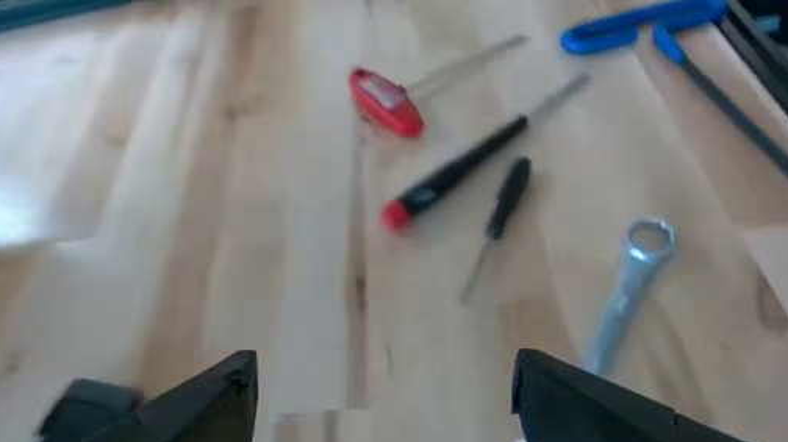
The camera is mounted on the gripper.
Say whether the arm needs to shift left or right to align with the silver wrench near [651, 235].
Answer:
Right
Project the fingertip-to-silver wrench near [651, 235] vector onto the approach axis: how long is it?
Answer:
141mm
